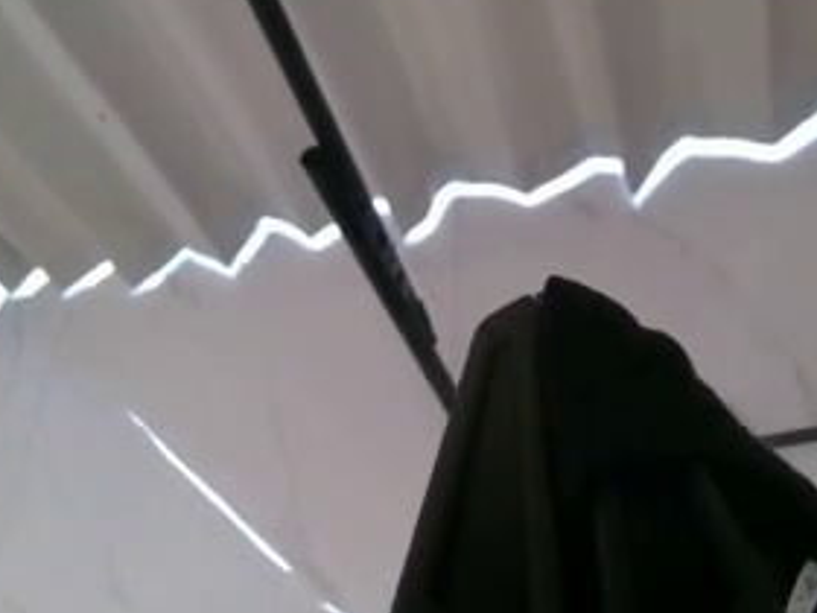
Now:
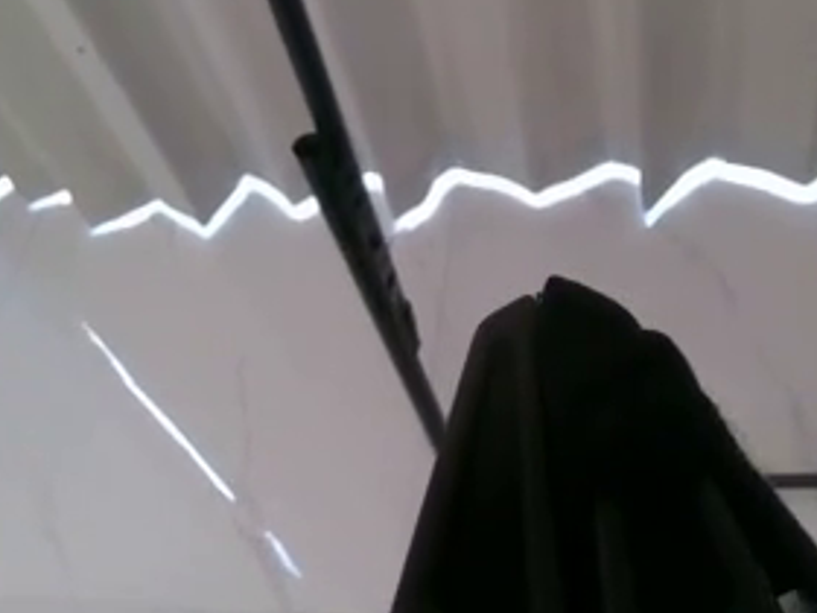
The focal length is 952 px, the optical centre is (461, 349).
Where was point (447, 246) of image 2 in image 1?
[453, 256]
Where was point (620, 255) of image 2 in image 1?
[613, 243]
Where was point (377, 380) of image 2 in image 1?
[405, 401]
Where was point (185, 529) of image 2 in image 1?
[243, 564]
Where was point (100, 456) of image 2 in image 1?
[155, 509]
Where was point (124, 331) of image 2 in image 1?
[162, 391]
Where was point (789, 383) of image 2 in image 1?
[790, 346]
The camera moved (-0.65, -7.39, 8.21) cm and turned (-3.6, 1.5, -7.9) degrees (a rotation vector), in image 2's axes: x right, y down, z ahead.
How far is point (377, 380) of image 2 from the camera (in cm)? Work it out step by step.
Match in image 1: (405, 401)
Lens distortion: small
With the camera's turn undone = (405, 401) rotated by (3.6, -1.5, 7.9) degrees = (378, 331)
Parallax in y = 331 - 380 = -49 px
Pixels from centre = 331 - 349 = -18 px
Depth = (focal length · move down - pixels from centre · move ahead) / parallax = (952 · (-7.39) - (-18) · 8.21) / (-49) = (-7035.28 - (-147.78)) / (-49) = -6887.5 / (-49) = 140.6 cm
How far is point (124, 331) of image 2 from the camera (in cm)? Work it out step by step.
Match in image 1: (162, 391)
Lens distortion: small
With the camera's turn undone = (162, 391) rotated by (3.6, -1.5, 7.9) degrees = (135, 288)
Parallax in y = 288 - 331 = -43 px
Pixels from centre = 288 - 349 = -61 px
Depth = (focal length · move down - pixels from centre · move ahead) / parallax = (952 · (-7.39) - (-61) · 8.21) / (-43) = (-7035.28 - (-500.81)) / (-43) = -6534.47 / (-43) = 152.0 cm
